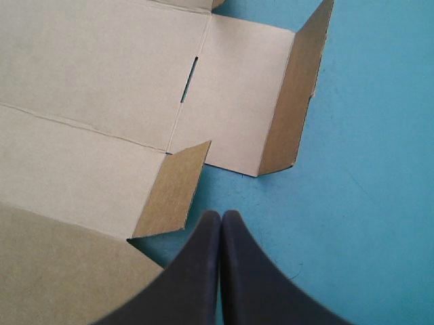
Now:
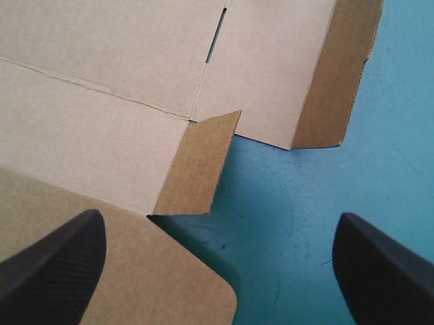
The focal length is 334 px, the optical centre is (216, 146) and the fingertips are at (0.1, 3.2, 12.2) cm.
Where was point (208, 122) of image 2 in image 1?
[183, 153]
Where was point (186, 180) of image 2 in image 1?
[164, 204]
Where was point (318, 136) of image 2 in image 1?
[277, 161]
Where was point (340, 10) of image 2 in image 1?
[294, 59]
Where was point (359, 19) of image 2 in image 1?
[306, 64]
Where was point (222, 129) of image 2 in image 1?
[194, 157]
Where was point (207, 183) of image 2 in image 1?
[182, 203]
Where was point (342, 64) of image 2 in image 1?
[294, 101]
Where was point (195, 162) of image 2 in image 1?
[172, 187]
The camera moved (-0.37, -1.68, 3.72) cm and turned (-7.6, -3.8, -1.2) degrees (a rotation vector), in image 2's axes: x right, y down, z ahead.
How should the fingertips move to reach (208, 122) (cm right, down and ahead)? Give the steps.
Match in image 1: (183, 153)
Lens distortion: small
Without the rotation = (183, 153) rotated by (7.6, 3.8, 1.2) degrees = (205, 108)
Parallax in y = 108 - 122 = -14 px
Pixels from centre = 108 - 146 = -38 px
Depth = (focal length * move down - pixels from centre * move ahead) / parallax = (334 * (-1.68) - (-38) * 3.72) / (-14) = (-561.12 - (-141.36)) / (-14) = -419.76 / (-14) = 30.0 cm
Right of the camera = (x - centre x) * depth / focal length = (208 - 216) * 30.0 / 334 = -0.7 cm
Down from the camera = (y - centre y) * depth / focal length = (122 - 146) * 30.0 / 334 = -2.2 cm
From the fingertips = (right, down, depth) - fingertips = (-0.7, -2.2, 30.0) - (0.1, 3.2, 12.2) = (-0.8, -5.4, 17.8) cm
Between the fingers? no
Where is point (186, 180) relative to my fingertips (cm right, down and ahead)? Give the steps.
Match in image 1: (164, 204)
Lens distortion: small
Without the rotation = (164, 204) rotated by (7.6, 3.8, 1.2) degrees = (186, 158)
Parallax in y = 158 - 180 = -22 px
Pixels from centre = 158 - 146 = 12 px
Depth = (focal length * move down - pixels from centre * move ahead) / parallax = (334 * (-1.68) - 12 * 3.72) / (-22) = (-561.12 - 44.64) / (-22) = -605.76 / (-22) = 27.5 cm
Right of the camera = (x - centre x) * depth / focal length = (186 - 216) * 27.5 / 334 = -2.5 cm
Down from the camera = (y - centre y) * depth / focal length = (180 - 146) * 27.5 / 334 = 2.8 cm
From the fingertips = (right, down, depth) - fingertips = (-2.5, 2.8, 27.5) - (0.1, 3.2, 12.2) = (-2.6, -0.4, 15.3) cm
Between the fingers? no
